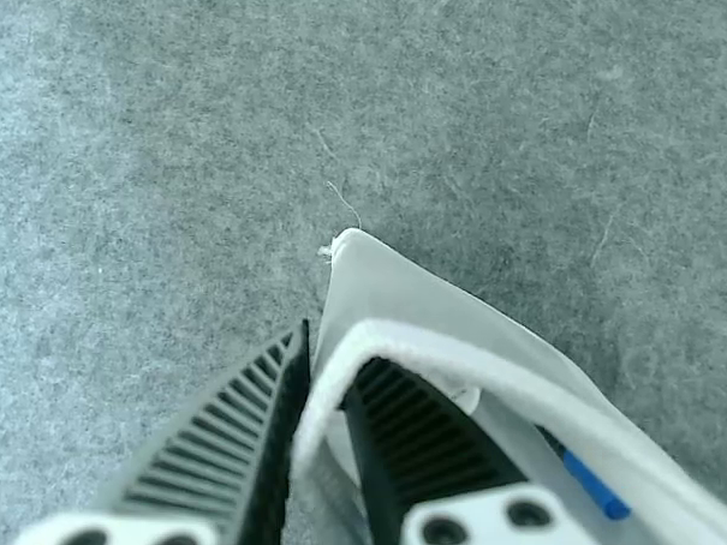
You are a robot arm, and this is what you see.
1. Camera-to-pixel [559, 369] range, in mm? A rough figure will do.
309 millimeters
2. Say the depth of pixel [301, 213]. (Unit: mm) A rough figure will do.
312 millimeters
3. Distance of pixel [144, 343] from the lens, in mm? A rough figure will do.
288 millimeters
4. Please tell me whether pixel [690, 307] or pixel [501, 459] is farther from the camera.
pixel [690, 307]
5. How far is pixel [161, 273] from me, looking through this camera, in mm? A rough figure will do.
297 millimeters
